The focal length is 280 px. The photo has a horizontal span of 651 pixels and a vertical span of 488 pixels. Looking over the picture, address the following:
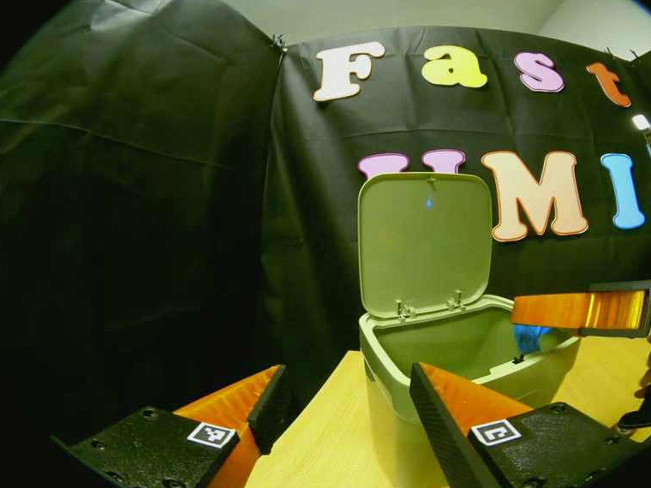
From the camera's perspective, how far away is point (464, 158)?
66.8 centimetres

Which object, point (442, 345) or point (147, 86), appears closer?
point (442, 345)

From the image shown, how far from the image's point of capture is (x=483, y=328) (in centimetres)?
34.3

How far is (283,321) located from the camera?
0.96m

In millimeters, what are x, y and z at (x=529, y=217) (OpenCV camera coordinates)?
(576, -80, 606)

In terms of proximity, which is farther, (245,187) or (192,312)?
(245,187)

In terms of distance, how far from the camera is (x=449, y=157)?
26.77 inches

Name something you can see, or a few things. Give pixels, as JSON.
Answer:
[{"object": "table", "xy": [317, 472]}]

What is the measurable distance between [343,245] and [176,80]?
28.20 inches

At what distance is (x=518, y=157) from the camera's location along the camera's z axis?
60.6 centimetres

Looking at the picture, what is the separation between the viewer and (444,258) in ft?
1.07

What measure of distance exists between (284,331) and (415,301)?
745 millimetres

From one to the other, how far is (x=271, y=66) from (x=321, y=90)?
259mm

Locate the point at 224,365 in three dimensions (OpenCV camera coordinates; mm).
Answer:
(-294, 391, 666)

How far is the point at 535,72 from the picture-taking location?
0.53 meters

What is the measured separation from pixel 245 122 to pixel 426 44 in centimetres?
72.6

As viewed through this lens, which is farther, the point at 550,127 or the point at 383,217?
the point at 550,127

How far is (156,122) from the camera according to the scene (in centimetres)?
44.8
